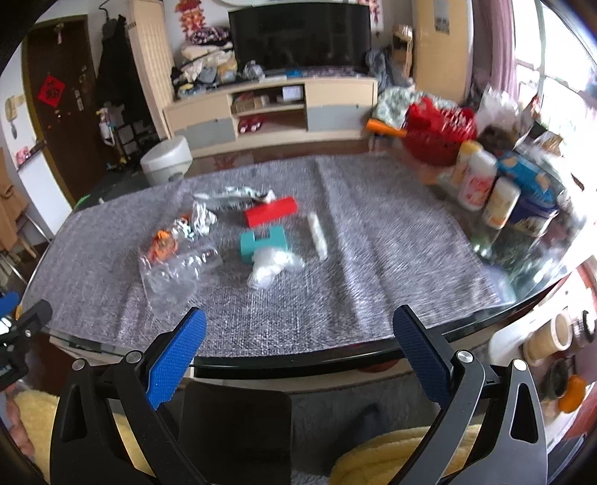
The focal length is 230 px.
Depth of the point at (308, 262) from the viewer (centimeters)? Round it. The point at (308, 262) sits about 29 centimeters away.
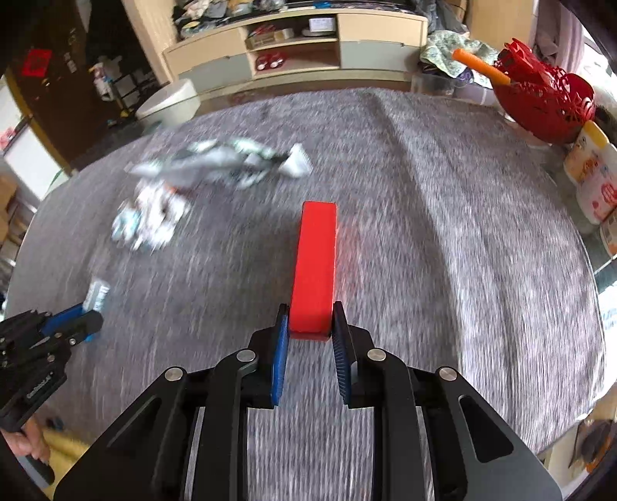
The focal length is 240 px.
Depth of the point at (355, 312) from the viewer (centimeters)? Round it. The point at (355, 312) sits about 13 centimeters away.
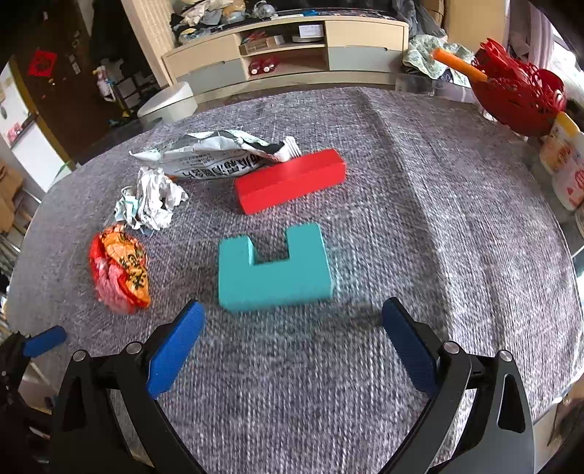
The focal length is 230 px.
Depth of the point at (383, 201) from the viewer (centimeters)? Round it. The point at (383, 201) sits about 15 centimeters away.
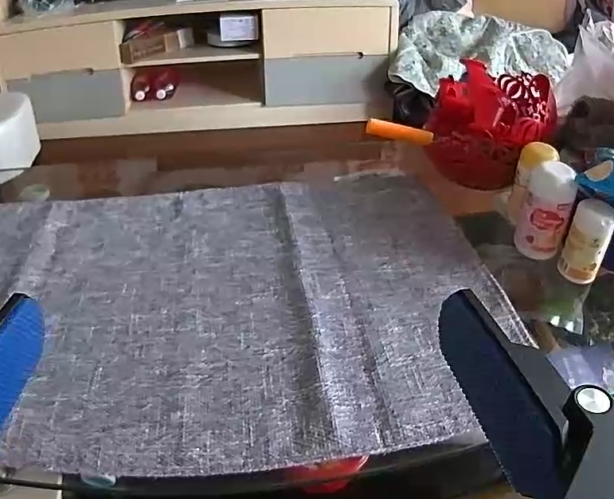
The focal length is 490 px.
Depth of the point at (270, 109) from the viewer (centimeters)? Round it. The point at (270, 109) sits about 172 centimeters away.
